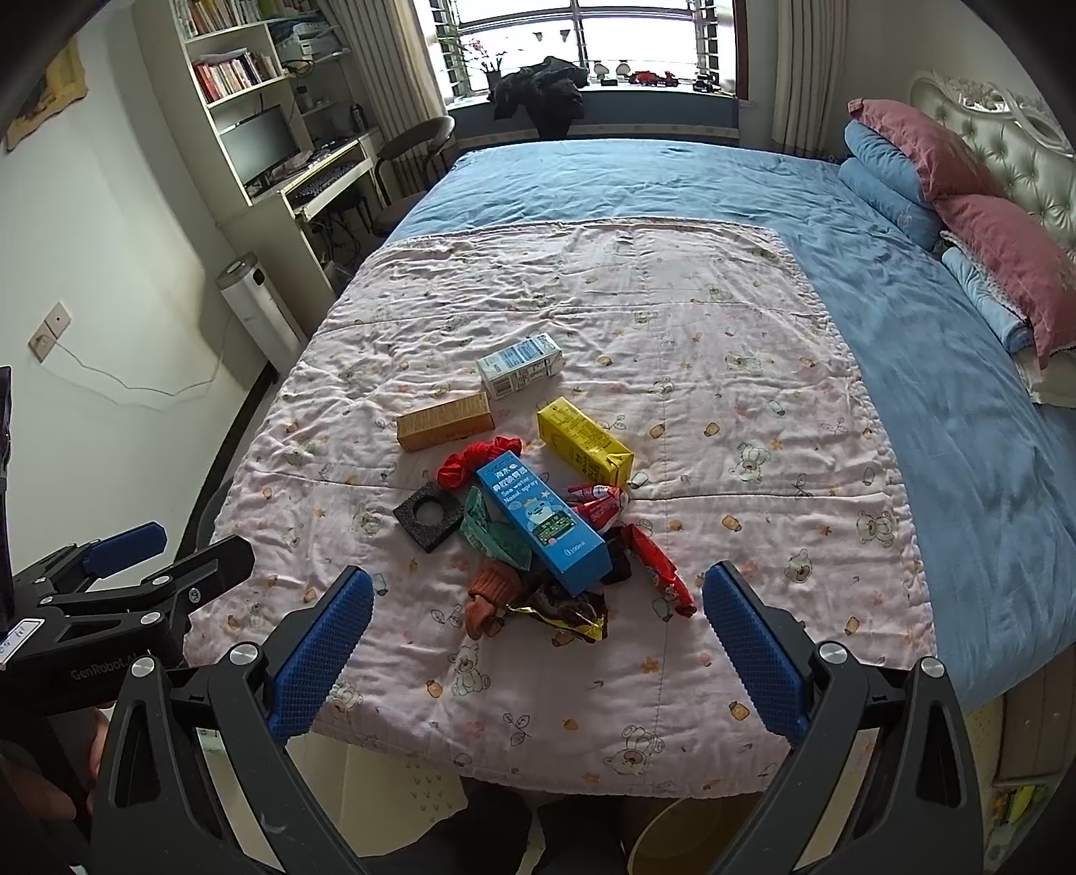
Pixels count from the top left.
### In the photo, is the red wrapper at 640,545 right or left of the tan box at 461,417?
right

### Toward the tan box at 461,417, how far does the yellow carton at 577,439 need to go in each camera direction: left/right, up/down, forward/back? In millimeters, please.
left 138 millimetres; up 29 millimetres; forward 59 millimetres

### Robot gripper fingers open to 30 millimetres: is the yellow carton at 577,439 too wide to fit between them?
yep

